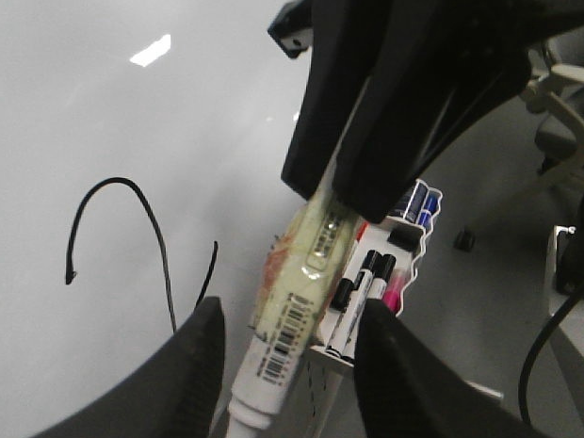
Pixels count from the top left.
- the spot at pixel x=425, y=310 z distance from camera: 119 cm
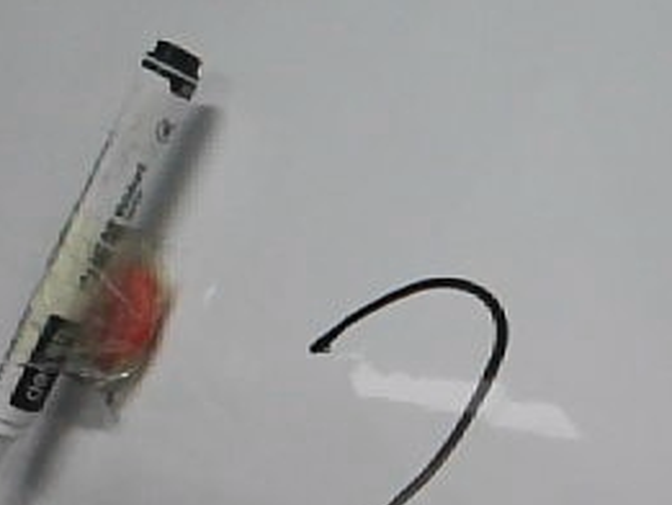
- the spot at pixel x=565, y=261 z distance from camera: 29 cm
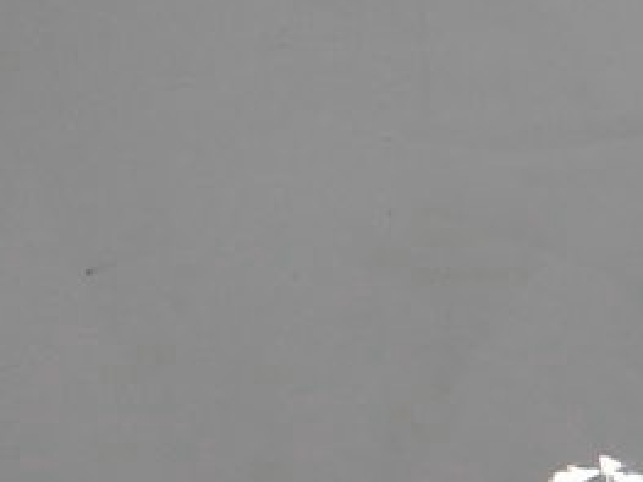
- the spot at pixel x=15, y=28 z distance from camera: 22 cm
